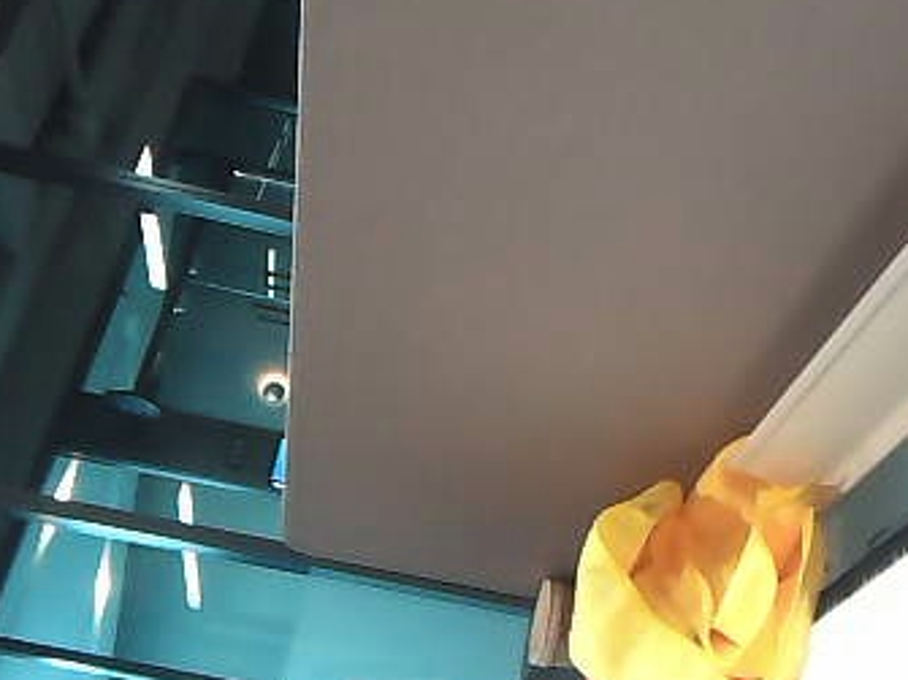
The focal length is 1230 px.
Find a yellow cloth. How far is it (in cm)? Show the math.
Pixel: (697, 589)
Edge pixels: (576, 605), (803, 661)
Apparent span = √((803 − 576)² + (661 − 605)²) = 234 px
Real span ≈ 13.9 cm
Depth = focal length × real span ÷ apparent span = 1230 × 13.9 ÷ 234 = 73.1 cm
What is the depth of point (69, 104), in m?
4.725
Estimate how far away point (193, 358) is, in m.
5.244
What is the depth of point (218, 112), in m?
5.213
